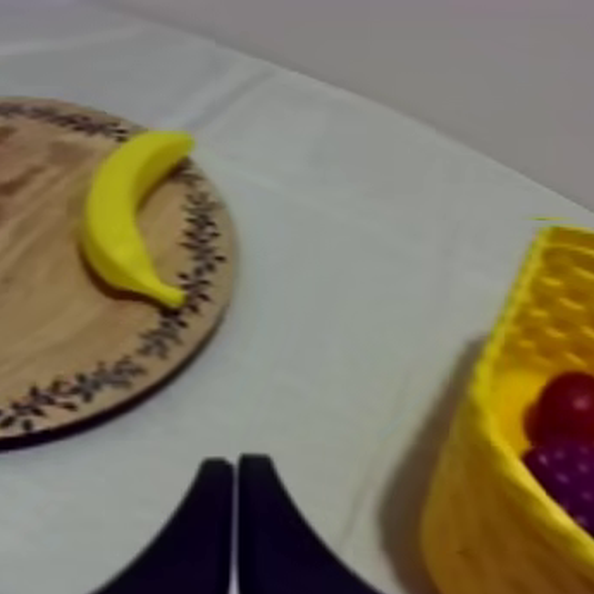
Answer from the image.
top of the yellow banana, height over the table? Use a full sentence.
Measured up from the table, the highest point of the yellow banana is at 0.038 meters.
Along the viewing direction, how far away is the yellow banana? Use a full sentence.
The depth at the yellow banana is 0.353 meters.
